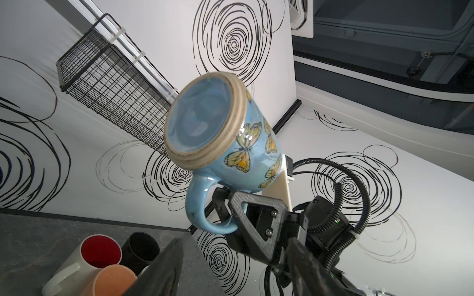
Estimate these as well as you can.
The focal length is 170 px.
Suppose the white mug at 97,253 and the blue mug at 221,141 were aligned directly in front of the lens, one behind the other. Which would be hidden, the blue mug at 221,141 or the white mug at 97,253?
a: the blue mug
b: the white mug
b: the white mug
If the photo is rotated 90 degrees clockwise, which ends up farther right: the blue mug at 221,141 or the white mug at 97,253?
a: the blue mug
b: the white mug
a: the blue mug
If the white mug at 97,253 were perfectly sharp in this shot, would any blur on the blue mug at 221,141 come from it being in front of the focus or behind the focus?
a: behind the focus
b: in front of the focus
b: in front of the focus
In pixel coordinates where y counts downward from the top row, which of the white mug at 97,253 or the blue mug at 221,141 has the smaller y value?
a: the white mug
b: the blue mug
b: the blue mug
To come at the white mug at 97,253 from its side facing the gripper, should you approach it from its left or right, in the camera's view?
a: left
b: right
b: right
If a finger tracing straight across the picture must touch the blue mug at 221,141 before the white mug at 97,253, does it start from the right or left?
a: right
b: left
a: right
